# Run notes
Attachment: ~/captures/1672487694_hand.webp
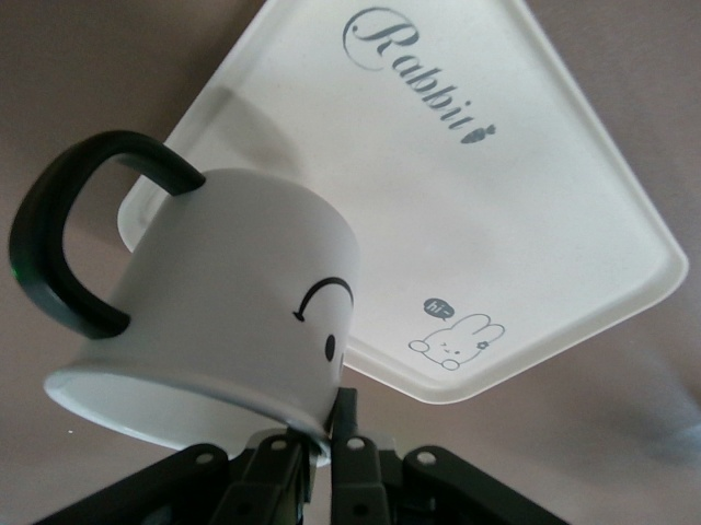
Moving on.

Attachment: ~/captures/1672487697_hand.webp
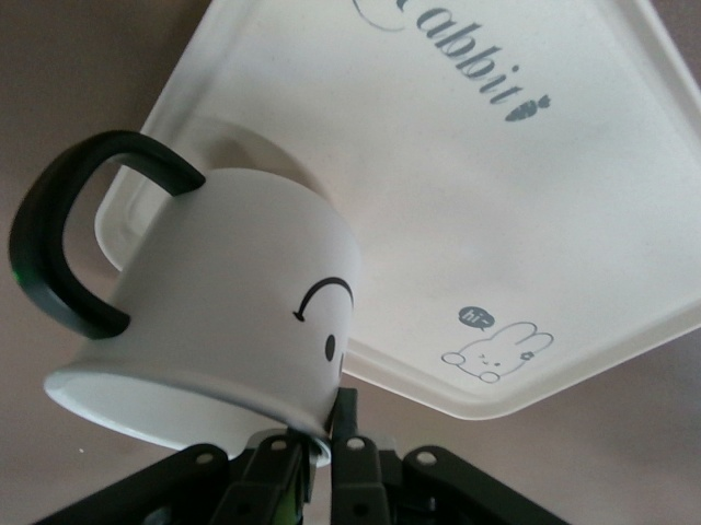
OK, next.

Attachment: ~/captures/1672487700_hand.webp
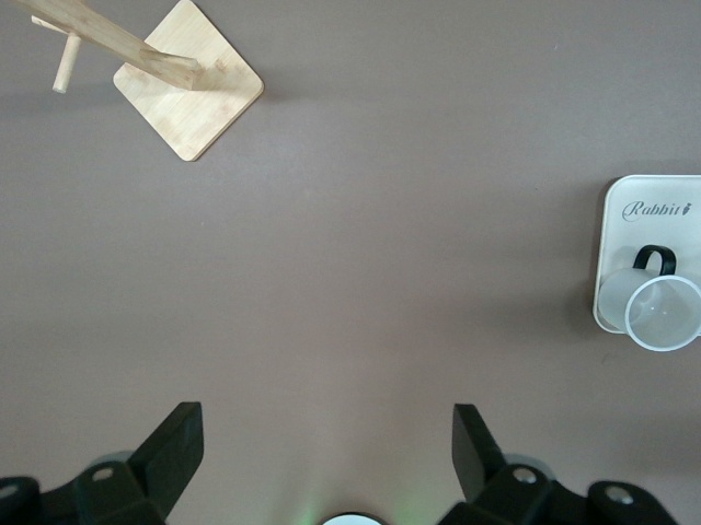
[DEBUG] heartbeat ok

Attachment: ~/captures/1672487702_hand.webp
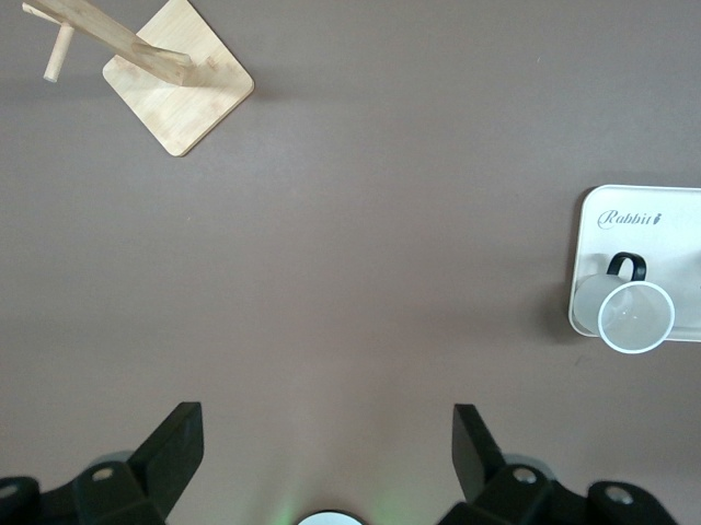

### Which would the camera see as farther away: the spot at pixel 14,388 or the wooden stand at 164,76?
the spot at pixel 14,388

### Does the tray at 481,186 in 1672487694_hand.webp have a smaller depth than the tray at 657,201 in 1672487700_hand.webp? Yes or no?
yes

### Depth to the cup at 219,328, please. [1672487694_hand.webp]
~107mm

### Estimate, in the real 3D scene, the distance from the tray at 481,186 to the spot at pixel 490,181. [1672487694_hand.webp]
~5mm

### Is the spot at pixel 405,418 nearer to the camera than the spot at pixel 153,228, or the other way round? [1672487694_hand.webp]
the spot at pixel 153,228

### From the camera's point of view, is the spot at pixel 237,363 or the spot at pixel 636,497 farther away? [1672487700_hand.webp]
the spot at pixel 237,363

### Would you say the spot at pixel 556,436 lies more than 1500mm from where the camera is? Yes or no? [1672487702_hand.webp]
no

